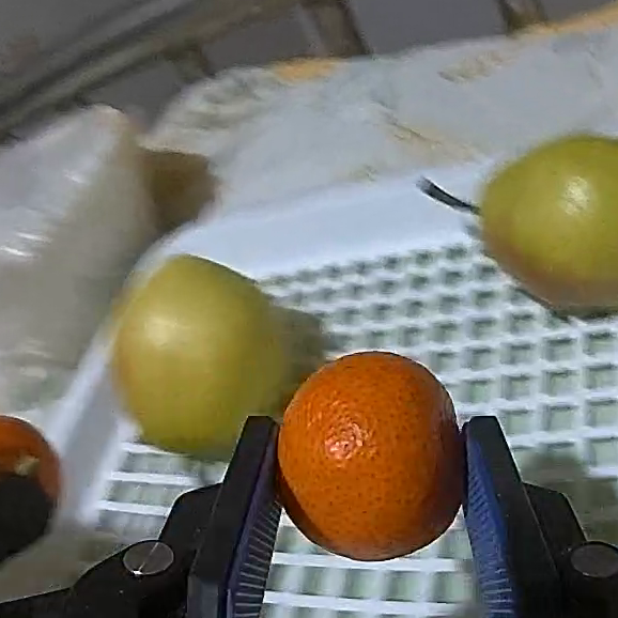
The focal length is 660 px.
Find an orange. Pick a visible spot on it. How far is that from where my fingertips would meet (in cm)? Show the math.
Where the fingertips would meet: pixel (367, 448), depth ≈ 12.9 cm
Orange: pixel (371, 447), depth ≈ 10.0 cm
Forward = object depth - fingertip depth = 10.0 - 12.9 = -2.9 cm
Right of the fingertips ≈ 0.0 cm
Down from the fingertips ≈ -0.8 cm
Distance = √(forward² + right² + down²) = √((-2.9)² + 0.0² + (-0.8)²) = 3.0 cm
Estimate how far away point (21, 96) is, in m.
0.566
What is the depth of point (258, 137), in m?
0.447
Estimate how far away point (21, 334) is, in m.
0.307
